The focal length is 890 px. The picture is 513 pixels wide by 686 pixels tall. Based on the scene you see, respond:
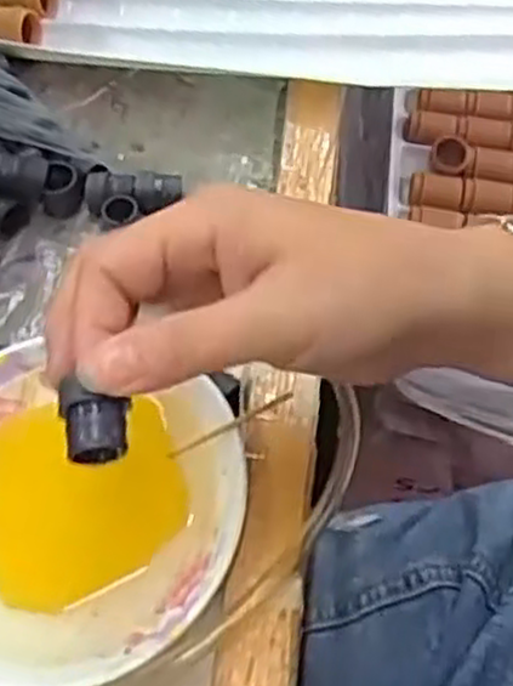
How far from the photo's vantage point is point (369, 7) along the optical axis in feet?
1.57

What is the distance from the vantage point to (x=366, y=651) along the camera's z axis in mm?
418

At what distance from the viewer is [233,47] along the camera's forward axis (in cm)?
47.6

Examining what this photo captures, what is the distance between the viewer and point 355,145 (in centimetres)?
64.8

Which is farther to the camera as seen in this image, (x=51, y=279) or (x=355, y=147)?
(x=355, y=147)

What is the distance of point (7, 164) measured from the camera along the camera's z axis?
1.410 ft

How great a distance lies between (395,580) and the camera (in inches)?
16.68

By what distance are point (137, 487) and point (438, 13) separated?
29.5 centimetres

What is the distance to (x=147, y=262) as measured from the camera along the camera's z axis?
0.28m

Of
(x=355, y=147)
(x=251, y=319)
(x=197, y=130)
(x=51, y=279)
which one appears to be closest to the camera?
(x=251, y=319)

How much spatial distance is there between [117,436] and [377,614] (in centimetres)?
20.6

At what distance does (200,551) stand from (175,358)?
0.12 meters

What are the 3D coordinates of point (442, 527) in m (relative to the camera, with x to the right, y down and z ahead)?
(0.091, 0.087, 0.444)

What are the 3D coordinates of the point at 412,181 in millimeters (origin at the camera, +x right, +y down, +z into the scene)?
(105, -108, 583)

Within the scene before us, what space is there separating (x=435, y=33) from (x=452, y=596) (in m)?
0.28

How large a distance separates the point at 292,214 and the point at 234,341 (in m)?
0.04

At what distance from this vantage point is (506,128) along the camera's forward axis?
1.987 ft

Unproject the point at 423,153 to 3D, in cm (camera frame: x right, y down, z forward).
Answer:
(12.1, -13.7, 62.3)

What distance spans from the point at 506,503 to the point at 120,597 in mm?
196

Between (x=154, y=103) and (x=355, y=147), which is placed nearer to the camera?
(x=154, y=103)

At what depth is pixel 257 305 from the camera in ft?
0.84

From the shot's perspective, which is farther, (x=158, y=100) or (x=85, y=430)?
(x=158, y=100)

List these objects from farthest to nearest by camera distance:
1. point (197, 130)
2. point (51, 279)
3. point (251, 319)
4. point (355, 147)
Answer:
point (355, 147)
point (197, 130)
point (51, 279)
point (251, 319)
